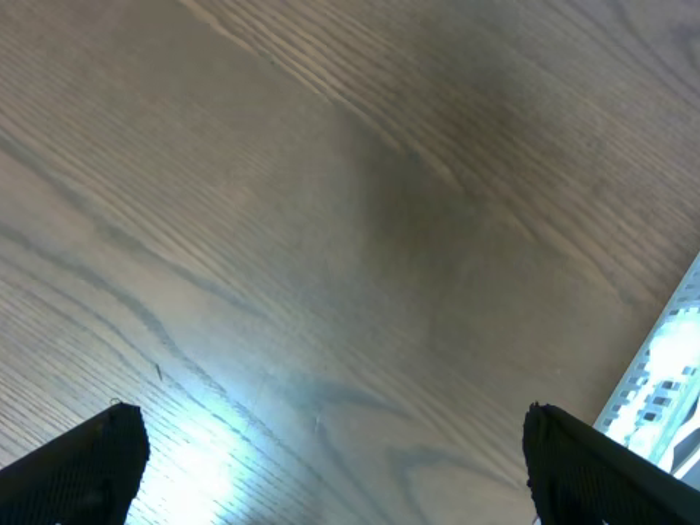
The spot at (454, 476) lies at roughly 38.1 cm from the camera.
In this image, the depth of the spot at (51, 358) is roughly 36.4 cm.
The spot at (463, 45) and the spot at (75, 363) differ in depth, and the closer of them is the spot at (75, 363).
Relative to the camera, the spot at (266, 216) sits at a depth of 39.3 cm.
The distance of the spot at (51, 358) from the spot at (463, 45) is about 43.8 cm.
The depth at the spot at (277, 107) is 40.5 cm.
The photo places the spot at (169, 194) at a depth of 38.8 cm.
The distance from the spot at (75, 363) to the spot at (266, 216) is 19.2 cm.
